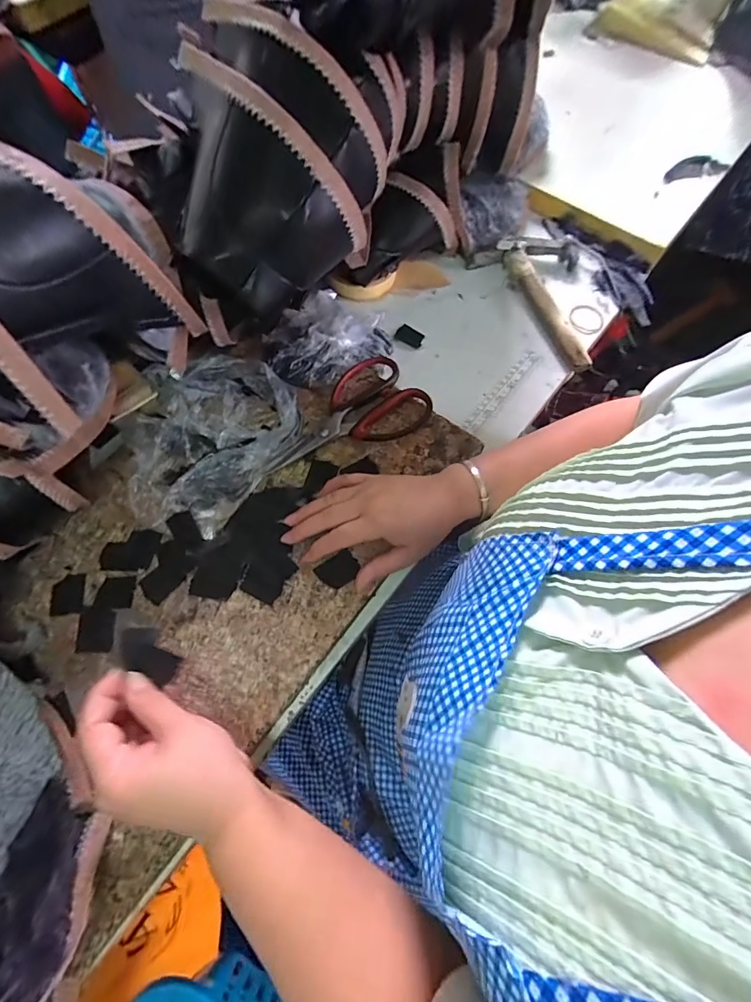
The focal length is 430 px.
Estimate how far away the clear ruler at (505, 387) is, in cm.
50.8
